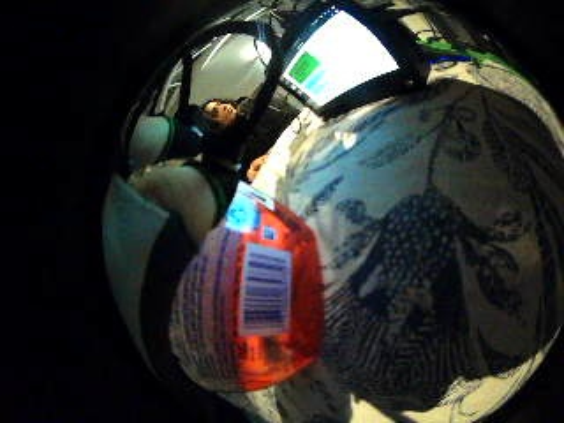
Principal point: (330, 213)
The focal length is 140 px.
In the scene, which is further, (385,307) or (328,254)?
(328,254)

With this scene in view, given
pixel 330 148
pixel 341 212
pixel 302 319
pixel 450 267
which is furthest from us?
pixel 330 148

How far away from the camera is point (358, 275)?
0.056 metres

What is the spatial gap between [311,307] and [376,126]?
0.382 feet

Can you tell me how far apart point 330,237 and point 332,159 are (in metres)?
0.062

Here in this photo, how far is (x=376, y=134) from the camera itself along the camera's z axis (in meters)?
0.082

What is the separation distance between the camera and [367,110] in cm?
10.3

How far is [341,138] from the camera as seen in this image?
0.111 metres

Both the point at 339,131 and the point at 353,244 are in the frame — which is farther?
the point at 339,131

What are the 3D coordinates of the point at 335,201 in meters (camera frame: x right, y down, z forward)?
(0.003, -0.007, 0.084)

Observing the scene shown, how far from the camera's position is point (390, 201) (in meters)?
0.059

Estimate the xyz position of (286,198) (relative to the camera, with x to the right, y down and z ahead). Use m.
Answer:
(-0.044, -0.015, 0.138)

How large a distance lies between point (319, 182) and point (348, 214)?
0.140ft

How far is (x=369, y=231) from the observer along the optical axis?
0.061m

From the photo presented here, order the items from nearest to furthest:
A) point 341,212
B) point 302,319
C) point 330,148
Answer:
point 302,319 < point 341,212 < point 330,148

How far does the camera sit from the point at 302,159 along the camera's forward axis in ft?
0.499

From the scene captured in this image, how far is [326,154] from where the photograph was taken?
0.382 ft

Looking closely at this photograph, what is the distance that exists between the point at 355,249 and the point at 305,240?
3.0cm

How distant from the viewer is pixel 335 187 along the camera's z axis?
89 millimetres

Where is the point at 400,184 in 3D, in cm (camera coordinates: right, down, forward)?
(3.1, -1.3, 5.8)

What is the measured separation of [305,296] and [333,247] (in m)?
0.029

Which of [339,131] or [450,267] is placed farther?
[339,131]

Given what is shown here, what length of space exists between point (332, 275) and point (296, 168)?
12.4 centimetres
